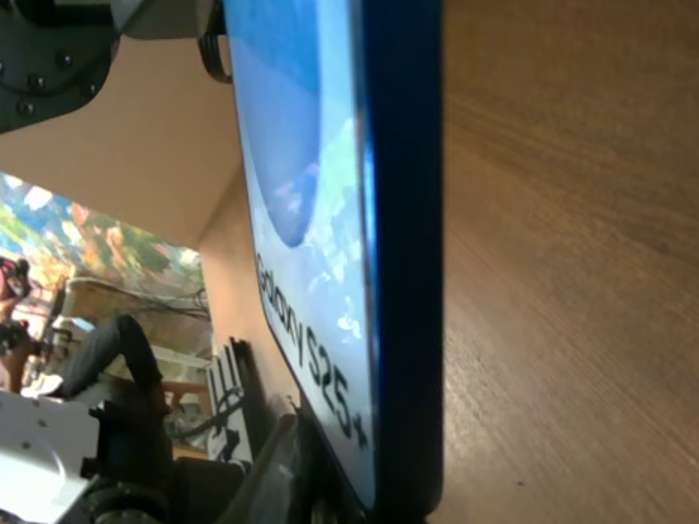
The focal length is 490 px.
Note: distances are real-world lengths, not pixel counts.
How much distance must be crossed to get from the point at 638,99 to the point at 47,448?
1.368 feet

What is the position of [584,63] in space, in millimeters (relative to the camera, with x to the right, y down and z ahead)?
(153, -130, 321)

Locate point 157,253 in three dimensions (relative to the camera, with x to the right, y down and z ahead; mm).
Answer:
(-975, -41, 2437)

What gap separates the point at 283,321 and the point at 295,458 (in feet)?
0.083

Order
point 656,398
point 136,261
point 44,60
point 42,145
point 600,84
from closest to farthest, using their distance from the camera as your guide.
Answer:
point 44,60, point 656,398, point 600,84, point 42,145, point 136,261

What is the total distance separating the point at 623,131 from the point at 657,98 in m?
0.023

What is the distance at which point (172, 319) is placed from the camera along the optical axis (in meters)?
2.336

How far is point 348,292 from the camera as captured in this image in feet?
0.168

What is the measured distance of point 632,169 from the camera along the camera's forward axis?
270mm

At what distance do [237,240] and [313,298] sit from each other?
2.163ft

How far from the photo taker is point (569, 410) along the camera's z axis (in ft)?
0.822

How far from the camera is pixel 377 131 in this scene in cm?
4.0

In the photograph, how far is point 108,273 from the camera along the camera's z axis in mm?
2384

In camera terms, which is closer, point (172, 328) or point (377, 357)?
point (377, 357)

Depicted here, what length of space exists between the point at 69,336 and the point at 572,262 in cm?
221.9

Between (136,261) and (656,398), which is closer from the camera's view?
(656,398)

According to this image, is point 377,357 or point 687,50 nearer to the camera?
point 377,357

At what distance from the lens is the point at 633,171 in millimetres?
269

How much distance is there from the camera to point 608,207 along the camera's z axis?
0.274 m

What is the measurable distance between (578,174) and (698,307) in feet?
0.346

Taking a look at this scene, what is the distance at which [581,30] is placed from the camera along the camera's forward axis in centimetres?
33.4

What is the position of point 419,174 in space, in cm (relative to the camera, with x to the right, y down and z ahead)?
(0.6, -0.7, 4.2)

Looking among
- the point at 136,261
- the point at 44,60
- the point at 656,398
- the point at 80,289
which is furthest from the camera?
the point at 136,261
